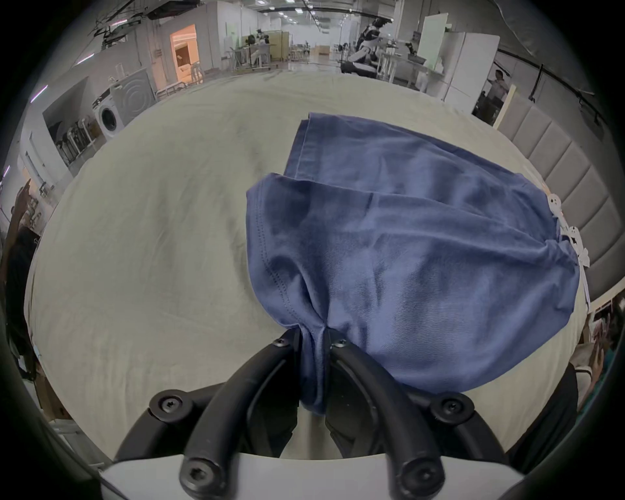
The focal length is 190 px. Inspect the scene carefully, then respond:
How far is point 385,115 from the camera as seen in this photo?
0.265 m

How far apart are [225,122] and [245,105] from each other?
0.282 feet

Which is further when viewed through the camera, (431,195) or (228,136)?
(228,136)

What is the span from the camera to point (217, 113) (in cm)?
24.6

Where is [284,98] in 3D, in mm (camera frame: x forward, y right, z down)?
(278, -54, -297)

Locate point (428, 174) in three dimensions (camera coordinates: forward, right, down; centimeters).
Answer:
(15.6, 11.8, -7.8)

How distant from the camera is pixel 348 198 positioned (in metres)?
0.148

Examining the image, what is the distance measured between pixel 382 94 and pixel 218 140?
0.465 metres

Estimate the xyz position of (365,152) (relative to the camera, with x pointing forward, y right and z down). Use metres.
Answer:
(0.167, 0.053, -0.100)

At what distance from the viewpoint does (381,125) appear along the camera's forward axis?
182 mm

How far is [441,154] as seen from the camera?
17.5 centimetres

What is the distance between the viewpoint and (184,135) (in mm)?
206

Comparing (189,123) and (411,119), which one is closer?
(189,123)

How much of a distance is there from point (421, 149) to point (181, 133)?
1.146 ft

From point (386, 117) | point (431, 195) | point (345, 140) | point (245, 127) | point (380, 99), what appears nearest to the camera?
point (431, 195)

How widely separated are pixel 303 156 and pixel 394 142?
107 mm

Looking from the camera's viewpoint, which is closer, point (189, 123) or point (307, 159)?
point (307, 159)

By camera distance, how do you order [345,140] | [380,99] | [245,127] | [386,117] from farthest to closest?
[380,99]
[386,117]
[245,127]
[345,140]

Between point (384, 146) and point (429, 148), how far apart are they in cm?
6.7

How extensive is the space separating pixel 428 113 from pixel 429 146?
32.9 cm

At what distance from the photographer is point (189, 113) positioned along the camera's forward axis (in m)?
0.268

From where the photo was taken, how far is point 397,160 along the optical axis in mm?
163

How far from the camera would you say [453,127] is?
0.318 meters
